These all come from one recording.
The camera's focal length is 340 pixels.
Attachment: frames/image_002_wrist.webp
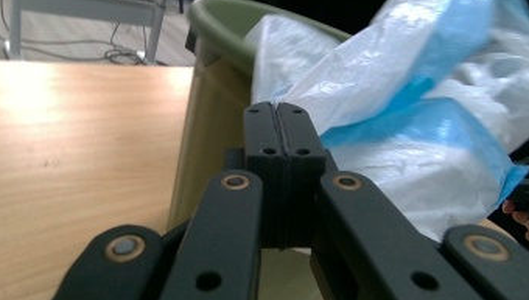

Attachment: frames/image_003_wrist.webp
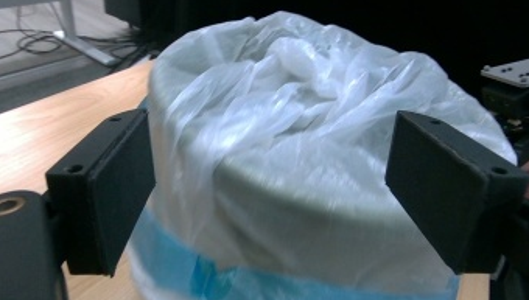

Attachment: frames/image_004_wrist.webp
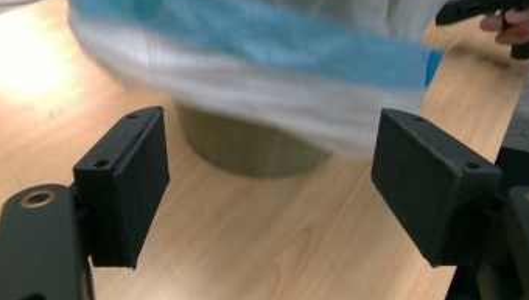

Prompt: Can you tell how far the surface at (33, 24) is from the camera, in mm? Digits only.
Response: 426

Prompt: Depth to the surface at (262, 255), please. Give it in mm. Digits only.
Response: 242

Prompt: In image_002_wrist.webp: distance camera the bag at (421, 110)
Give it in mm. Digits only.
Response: 151

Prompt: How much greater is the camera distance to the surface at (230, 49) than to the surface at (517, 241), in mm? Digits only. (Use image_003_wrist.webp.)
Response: 176

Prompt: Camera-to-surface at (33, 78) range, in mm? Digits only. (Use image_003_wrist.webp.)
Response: 1554

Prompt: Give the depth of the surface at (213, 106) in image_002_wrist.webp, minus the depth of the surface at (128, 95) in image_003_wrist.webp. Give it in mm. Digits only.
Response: -326

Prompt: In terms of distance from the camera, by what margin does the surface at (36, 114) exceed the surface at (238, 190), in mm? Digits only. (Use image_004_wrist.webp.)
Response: 42

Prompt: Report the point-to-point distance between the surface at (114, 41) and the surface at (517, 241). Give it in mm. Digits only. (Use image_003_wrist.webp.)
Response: 2247

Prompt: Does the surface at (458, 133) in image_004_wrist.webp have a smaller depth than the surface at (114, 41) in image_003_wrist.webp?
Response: Yes

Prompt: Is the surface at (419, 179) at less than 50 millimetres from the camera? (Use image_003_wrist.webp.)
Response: No

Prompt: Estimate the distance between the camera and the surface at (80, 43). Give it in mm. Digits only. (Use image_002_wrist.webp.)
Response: 2038

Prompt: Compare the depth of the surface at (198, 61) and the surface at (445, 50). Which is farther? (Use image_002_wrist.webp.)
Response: surface at (198, 61)

